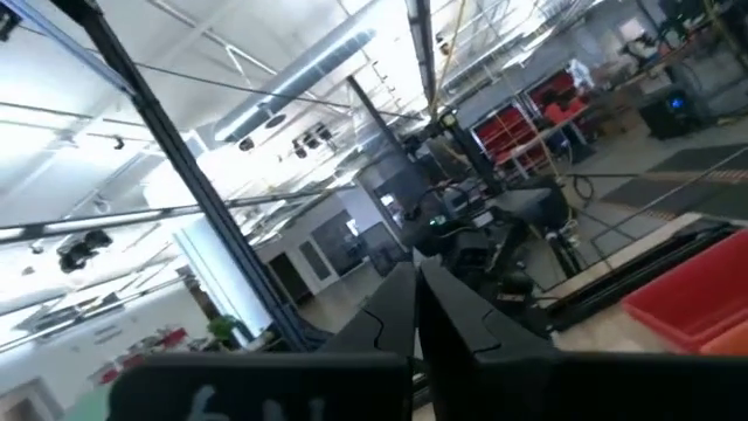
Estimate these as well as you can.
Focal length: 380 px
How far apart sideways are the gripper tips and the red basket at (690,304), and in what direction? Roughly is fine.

Probably 33 cm right.

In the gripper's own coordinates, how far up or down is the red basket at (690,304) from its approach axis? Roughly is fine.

Shift 18 cm down.

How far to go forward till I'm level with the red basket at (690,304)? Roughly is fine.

I'd say 25 cm.

